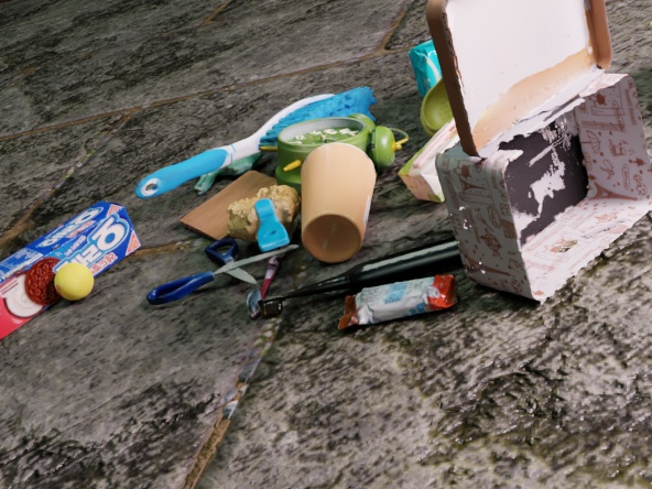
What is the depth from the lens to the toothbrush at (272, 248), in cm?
99.9
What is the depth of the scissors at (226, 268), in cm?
100.4
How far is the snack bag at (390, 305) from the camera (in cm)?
84.4
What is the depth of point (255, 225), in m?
0.93
